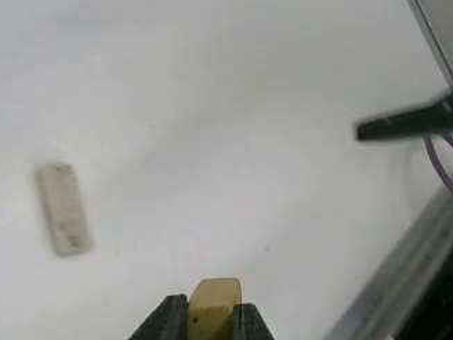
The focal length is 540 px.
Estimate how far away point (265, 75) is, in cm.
45.2
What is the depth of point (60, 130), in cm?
33.4
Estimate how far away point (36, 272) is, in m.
0.31
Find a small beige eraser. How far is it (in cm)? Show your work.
Location: (57, 178)
Endpoints: (53, 163), (74, 255)
Span in the image = √((74 - 53)² + (255 - 163)²) = 94 px
Actual span ≈ 5.7 cm
Depth = focal length · actual span / span in the image = 540 · 5.7 / 94 = 32.7 cm
